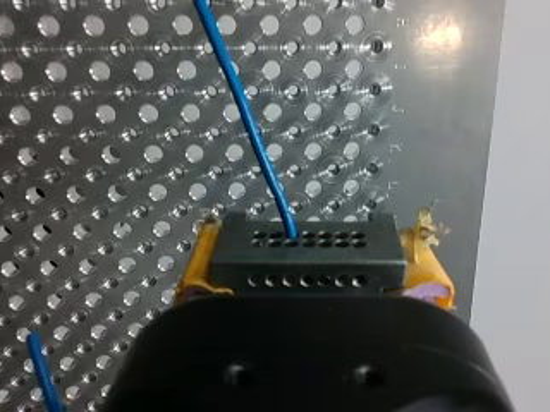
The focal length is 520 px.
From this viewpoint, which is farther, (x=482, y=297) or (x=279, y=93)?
(x=482, y=297)

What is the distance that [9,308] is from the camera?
0.30 metres

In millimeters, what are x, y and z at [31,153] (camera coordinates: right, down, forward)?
(-124, -27, 276)

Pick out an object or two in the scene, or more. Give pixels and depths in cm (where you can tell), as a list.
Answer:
- perforated table (47, 172): 27.9 cm
- blue cable (244, 110)
- black connector (301, 253)

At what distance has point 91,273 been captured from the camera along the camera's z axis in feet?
1.01

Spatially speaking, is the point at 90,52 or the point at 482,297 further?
the point at 482,297

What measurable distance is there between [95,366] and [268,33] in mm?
228

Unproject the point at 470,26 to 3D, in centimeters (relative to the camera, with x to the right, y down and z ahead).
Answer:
(10.4, -9.5, 27.3)

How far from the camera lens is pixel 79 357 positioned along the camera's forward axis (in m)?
0.33

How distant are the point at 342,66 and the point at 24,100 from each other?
16.2 cm

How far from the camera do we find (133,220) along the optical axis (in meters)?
0.30

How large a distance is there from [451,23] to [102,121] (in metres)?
0.19

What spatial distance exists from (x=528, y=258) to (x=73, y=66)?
0.998 ft

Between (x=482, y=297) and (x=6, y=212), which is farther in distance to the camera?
(x=482, y=297)

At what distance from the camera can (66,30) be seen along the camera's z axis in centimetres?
26.3

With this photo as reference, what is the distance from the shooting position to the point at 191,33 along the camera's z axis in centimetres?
27.4

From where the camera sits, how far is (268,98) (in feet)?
0.93

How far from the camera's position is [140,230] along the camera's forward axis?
30.6 cm
